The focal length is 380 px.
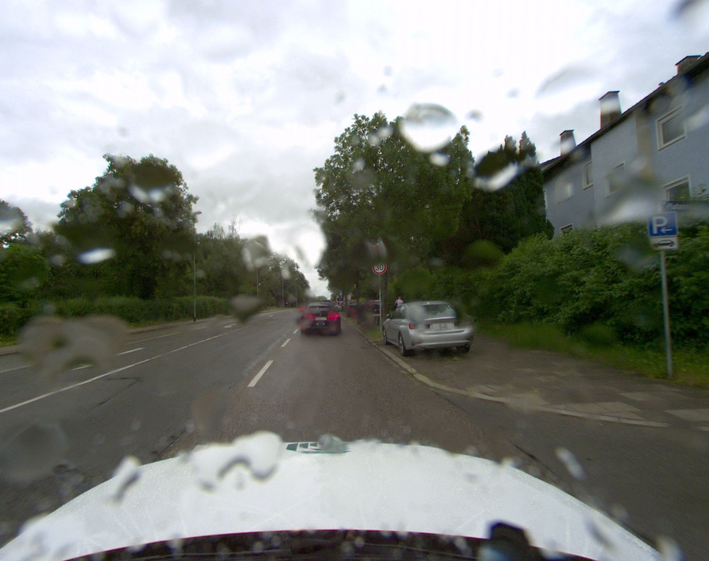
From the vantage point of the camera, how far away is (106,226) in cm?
2525

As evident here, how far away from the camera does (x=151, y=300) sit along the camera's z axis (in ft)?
98.2

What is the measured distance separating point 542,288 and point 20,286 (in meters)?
22.0

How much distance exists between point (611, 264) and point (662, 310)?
1.64 metres

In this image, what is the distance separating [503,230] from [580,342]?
9816 mm

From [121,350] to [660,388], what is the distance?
1367 cm

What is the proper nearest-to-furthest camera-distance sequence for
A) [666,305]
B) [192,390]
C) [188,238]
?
[192,390] < [666,305] < [188,238]

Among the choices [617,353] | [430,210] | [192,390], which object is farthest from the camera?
[430,210]

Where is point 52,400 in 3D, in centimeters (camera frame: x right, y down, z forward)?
(-479, 186, 546)

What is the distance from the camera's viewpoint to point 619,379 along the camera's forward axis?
7098 millimetres

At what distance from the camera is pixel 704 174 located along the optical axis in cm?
1520

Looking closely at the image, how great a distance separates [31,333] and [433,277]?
70.3 ft

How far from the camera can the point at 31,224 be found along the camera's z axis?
139 feet

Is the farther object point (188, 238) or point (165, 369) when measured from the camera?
point (188, 238)

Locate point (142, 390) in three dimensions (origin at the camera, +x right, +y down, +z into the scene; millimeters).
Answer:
(-3684, 1871, 6142)

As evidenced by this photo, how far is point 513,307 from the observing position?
1367 cm

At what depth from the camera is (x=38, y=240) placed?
1700 inches

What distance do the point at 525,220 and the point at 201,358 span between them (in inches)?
627

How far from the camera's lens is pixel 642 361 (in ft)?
26.3

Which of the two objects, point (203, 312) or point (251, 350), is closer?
point (251, 350)

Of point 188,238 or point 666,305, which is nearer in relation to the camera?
point 666,305

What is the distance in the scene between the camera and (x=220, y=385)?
263 inches

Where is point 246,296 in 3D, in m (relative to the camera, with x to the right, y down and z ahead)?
(-19.02, 2.80, 64.66)
